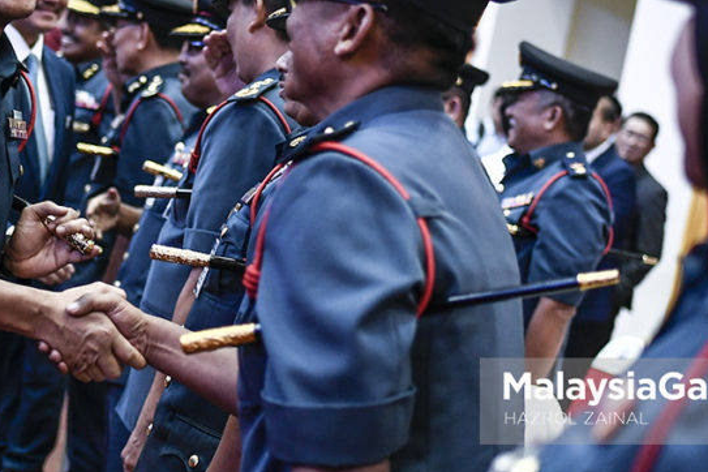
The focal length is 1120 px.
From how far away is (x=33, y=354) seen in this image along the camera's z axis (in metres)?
3.77

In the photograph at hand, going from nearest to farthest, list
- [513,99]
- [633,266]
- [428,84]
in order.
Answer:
[428,84] < [513,99] < [633,266]

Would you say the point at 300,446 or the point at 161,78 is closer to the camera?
the point at 300,446

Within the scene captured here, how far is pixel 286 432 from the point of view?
3.83 feet

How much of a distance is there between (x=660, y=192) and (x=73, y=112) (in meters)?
3.36

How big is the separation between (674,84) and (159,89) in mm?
2952

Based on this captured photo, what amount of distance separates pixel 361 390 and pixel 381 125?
0.34m

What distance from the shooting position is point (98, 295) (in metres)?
1.79

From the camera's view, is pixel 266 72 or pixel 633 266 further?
pixel 633 266

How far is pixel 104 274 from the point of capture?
385cm

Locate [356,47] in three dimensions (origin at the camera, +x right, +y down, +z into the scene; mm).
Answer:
(3, -238, 1399)

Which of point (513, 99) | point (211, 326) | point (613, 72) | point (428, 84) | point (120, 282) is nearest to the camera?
point (428, 84)

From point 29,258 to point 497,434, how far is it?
3.35 feet

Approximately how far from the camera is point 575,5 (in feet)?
28.5

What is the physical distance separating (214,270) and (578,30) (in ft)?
23.7

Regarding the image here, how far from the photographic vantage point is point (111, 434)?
291cm

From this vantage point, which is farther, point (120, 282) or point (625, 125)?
point (625, 125)

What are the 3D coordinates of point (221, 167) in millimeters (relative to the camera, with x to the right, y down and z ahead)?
(-268, -138, 2231)

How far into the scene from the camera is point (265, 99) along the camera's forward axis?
224 cm

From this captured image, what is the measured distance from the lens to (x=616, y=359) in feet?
4.59

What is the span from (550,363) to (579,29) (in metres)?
5.54

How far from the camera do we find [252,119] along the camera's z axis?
222cm

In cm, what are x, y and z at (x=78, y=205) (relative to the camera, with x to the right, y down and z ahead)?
(-105, -12, 421)
